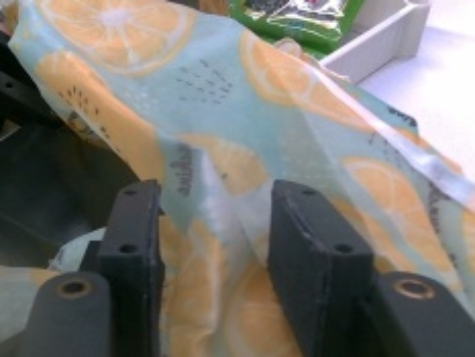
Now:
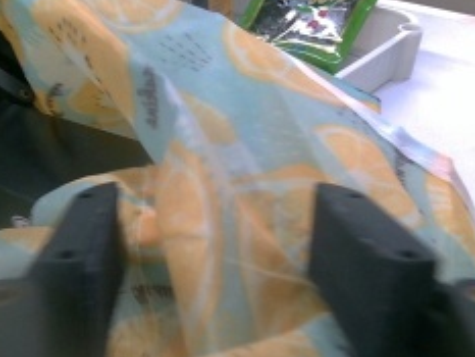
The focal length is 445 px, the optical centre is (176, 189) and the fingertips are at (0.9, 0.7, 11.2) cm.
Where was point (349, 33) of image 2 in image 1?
[351, 8]
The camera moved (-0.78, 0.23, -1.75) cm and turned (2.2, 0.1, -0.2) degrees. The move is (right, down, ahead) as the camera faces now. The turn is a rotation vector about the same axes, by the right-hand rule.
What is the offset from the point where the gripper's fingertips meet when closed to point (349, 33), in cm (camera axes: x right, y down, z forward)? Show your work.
In image 1: (351, 8)
Lens distortion: small
Corrected for the turn = (351, 8) rotated by (-2.2, -0.1, 0.2) degrees = (348, 28)
Parallax in y = 28 - 33 = -5 px, too small to triangulate
Estimated depth ≈ 32.1 cm
Right of the camera = (x - centre x) * depth / focal length = (349 - 176) * 32.1 / 445 = 12.5 cm
Down from the camera = (y - centre y) * depth / focal length = (33 - 189) * 32.1 / 445 = -11.3 cm
Offset = (right, down, depth) - fingertips = (12.5, -11.3, 32.1) - (0.9, 0.7, 11.2) = (11.6, -12.0, 20.9) cm
Would the fingertips close on that exact spot? no
